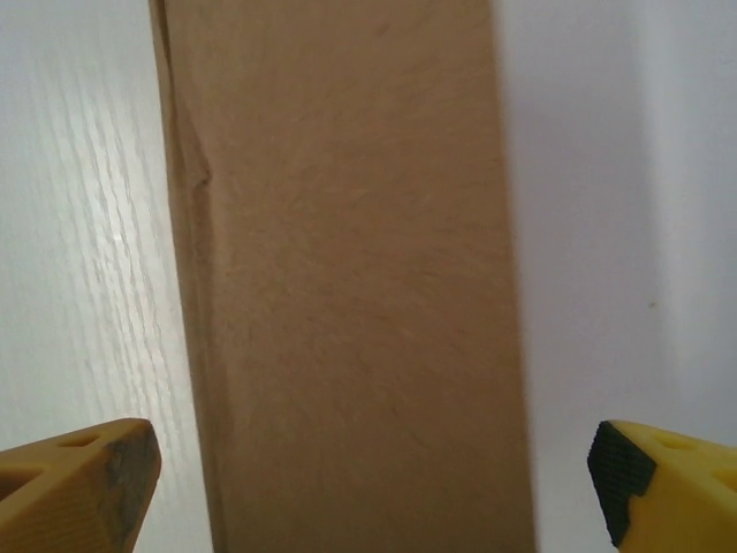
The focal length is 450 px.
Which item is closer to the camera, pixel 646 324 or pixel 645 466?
pixel 645 466

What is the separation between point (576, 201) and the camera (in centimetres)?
15.5

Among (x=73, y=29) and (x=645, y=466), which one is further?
(x=73, y=29)

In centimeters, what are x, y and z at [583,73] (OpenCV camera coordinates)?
(7.3, -7.0, 15.3)

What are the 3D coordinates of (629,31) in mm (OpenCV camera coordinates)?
(88, -84, 152)

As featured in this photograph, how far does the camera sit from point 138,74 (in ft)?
0.512

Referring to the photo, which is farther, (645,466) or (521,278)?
(521,278)

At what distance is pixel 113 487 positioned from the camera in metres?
0.081

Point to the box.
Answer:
[346,288]

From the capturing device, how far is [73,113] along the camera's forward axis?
157 millimetres

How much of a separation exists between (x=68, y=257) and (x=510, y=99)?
0.543 ft

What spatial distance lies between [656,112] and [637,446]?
125mm

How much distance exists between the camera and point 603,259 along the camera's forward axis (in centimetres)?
15.6

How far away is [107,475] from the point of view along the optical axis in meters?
0.079

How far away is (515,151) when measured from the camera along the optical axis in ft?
0.508

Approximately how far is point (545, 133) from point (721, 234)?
0.232ft

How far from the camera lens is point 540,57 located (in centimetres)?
15.3

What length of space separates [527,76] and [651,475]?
12.9 cm
